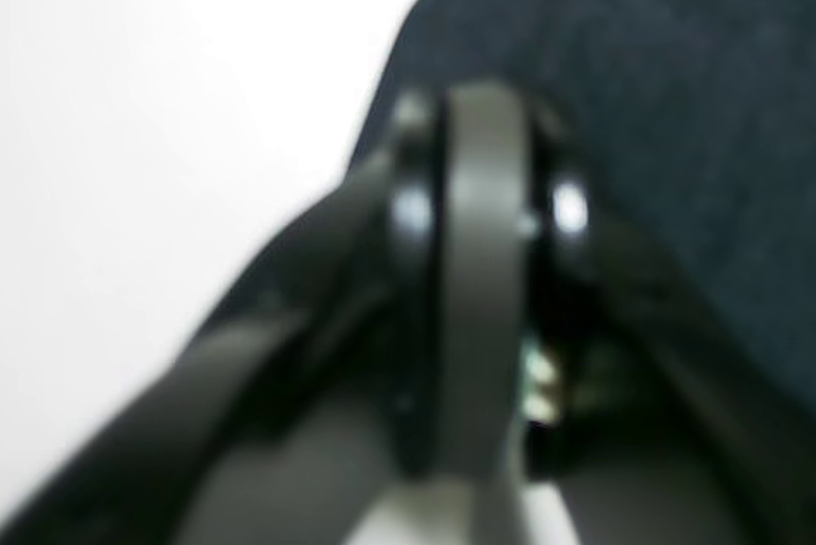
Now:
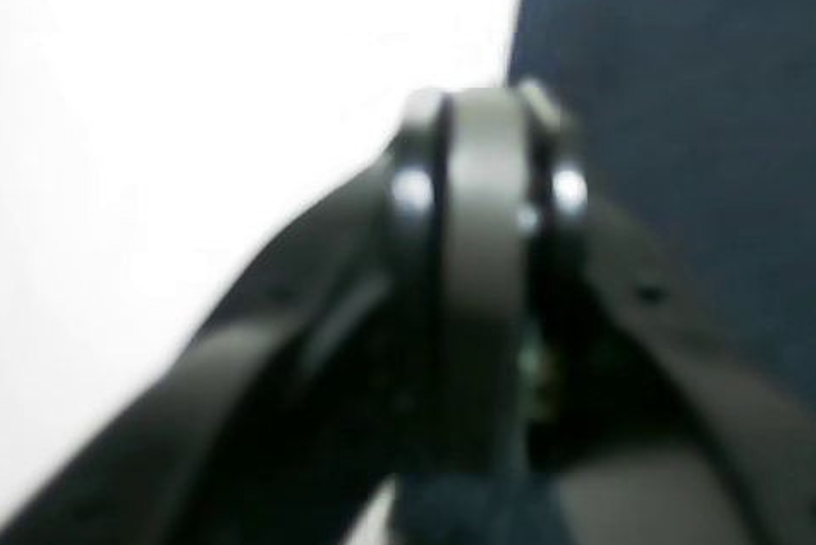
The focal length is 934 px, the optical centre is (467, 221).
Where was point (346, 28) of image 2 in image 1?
[72, 170]
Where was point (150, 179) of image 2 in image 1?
out of view
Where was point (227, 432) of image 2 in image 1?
on the gripper
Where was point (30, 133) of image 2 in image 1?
out of view
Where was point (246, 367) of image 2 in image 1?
on the gripper
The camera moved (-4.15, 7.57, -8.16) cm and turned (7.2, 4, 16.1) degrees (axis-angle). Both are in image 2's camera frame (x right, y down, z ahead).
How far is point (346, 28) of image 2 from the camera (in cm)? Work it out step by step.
In image 1: (72, 170)
Lens distortion: small
Without the rotation = (72, 170) rotated by (-7.2, -4, -16.1) degrees = (8, 412)
Parallax in y = 412 - 28 = 384 px
Pixels from centre = 412 - 221 = 191 px
Depth = (focal length * move down - pixels from centre * move ahead) / parallax = (934 * 7.57 - 191 * (-8.16)) / 384 = (7070.38 - (-1558.56)) / 384 = 8628.94 / 384 = 22.5 cm
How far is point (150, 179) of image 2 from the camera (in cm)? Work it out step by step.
In image 1: out of view, so can't triangulate
Depth by eye ~ 22.3 cm
